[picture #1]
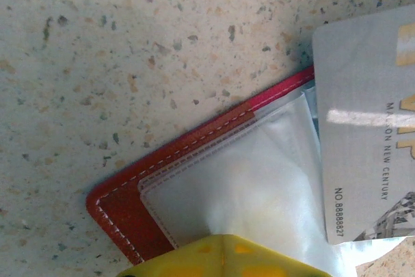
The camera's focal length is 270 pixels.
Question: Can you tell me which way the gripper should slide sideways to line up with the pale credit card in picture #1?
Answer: Right.

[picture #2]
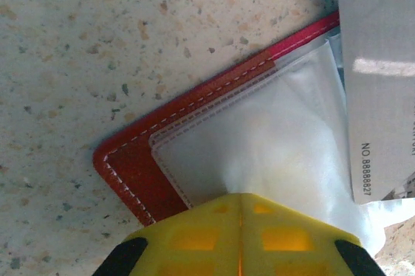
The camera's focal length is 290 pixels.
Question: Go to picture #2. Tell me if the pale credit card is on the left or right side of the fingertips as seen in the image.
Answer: Right.

